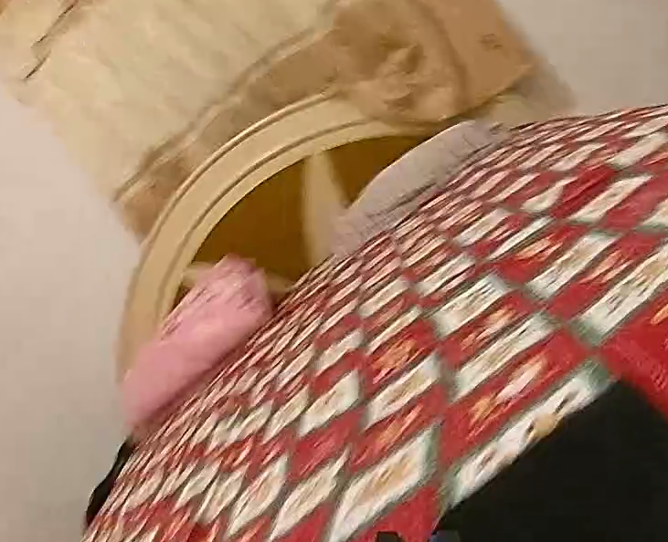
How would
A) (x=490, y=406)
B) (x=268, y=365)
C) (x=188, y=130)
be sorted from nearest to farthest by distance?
(x=490, y=406) < (x=268, y=365) < (x=188, y=130)

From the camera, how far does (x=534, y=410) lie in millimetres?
247

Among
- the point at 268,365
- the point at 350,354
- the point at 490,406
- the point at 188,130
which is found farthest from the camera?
the point at 188,130

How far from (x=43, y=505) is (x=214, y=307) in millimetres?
1311

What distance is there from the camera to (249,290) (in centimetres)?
177.6

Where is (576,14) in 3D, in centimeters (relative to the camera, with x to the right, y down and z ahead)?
(82.8, -99.3, 178.4)

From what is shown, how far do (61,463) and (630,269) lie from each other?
2.564m

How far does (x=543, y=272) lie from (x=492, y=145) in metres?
1.136

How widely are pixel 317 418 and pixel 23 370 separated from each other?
2.105 metres

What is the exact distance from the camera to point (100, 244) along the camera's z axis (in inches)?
83.46

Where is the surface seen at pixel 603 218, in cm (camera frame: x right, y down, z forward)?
(26.7, -6.3, 52.3)

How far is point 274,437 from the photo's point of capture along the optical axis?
2.252 feet

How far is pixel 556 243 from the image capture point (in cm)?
56.5

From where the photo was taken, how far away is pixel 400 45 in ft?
6.091

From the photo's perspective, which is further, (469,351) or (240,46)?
(240,46)

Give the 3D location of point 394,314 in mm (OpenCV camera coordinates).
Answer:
(83, 60, 772)

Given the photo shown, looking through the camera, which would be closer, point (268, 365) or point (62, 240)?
point (268, 365)

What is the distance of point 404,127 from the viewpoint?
1.890m

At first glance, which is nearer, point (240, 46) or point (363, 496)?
point (363, 496)

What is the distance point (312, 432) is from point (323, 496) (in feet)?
0.663

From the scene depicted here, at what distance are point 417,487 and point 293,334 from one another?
0.959 meters

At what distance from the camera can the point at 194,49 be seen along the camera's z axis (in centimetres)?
194.8

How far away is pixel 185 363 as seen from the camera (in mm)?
1665
